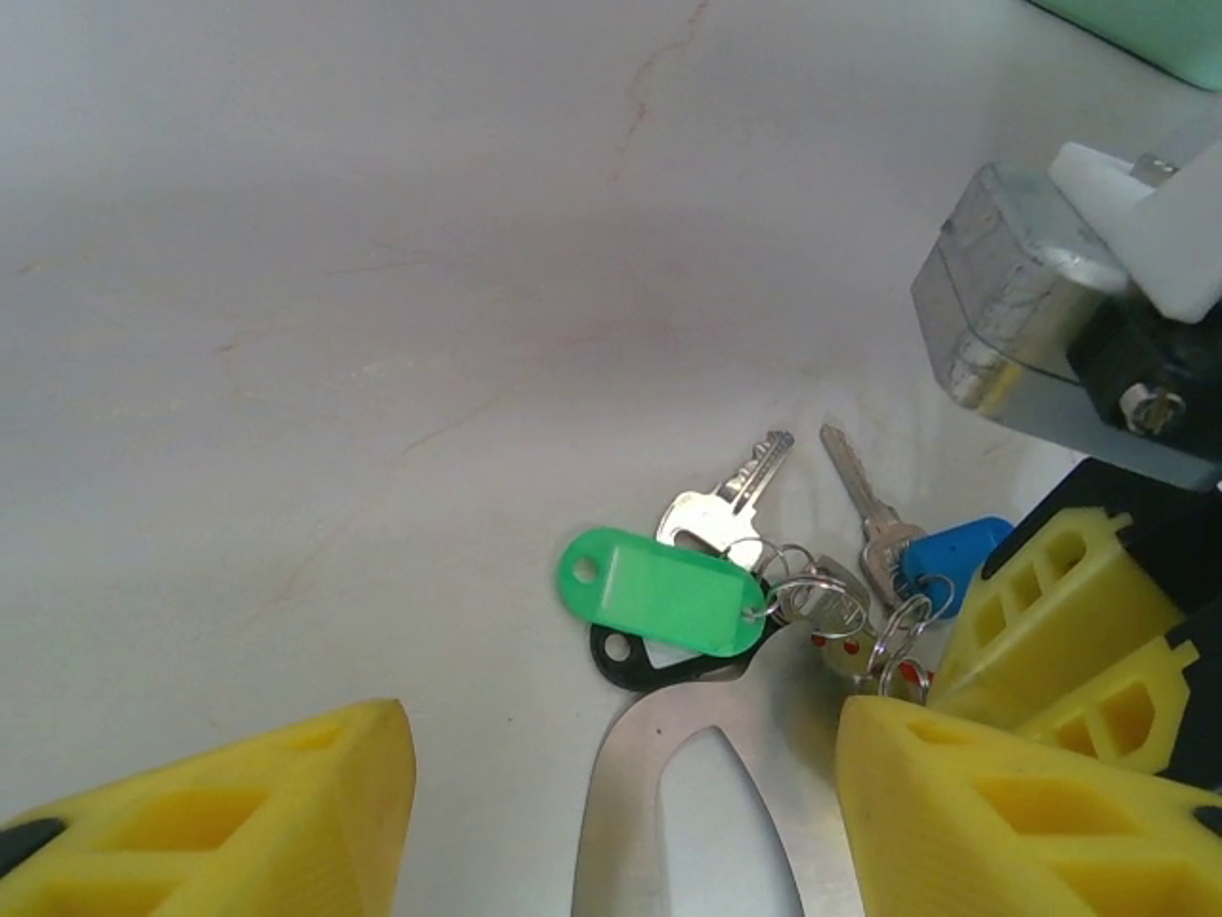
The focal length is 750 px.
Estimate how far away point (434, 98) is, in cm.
20.9
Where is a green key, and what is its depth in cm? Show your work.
Location: (621, 581)
Opposite edges: (559, 563), (763, 621)
Span in the image = √((763 - 559)² + (621 - 563)²) = 212 px
Real span ≈ 5.0 cm
Depth = focal length × real span / span in the image = 750 × 5.0 / 212 = 17.7 cm
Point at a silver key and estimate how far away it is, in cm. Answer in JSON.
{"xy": [715, 516], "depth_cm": 18.8}
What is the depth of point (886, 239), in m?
0.249
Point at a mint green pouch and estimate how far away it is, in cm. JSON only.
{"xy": [1173, 33], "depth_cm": 33.4}
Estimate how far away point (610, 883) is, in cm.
14.9
